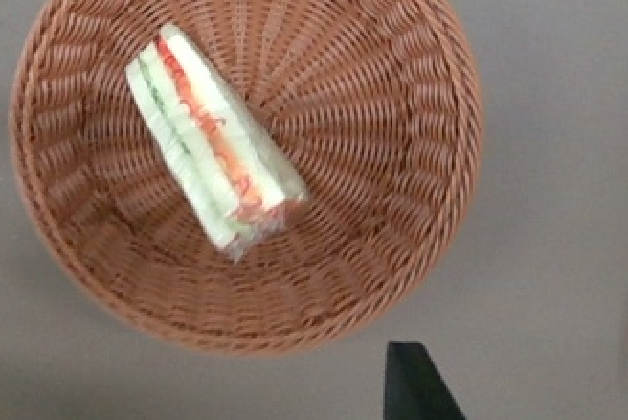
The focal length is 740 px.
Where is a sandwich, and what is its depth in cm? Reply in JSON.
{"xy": [213, 142], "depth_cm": 41.7}
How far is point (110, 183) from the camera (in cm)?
51.5
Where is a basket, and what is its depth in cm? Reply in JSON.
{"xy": [376, 10], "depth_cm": 48.1}
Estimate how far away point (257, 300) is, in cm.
50.8
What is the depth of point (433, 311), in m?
0.535
